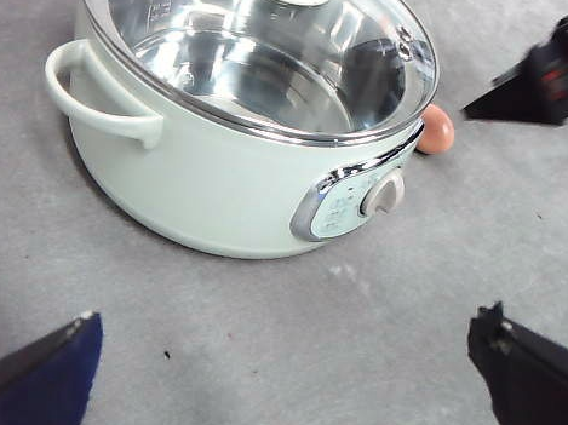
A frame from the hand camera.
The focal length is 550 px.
the depth move for the reddish-brown egg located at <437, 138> to reach the knob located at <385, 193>, relative to the camera, is closer
Since the pot located at <253, 80> won't move, the reddish-brown egg must go to the left in the image to meet it.
Relative to the reddish-brown egg, the lid is on the left in the image.
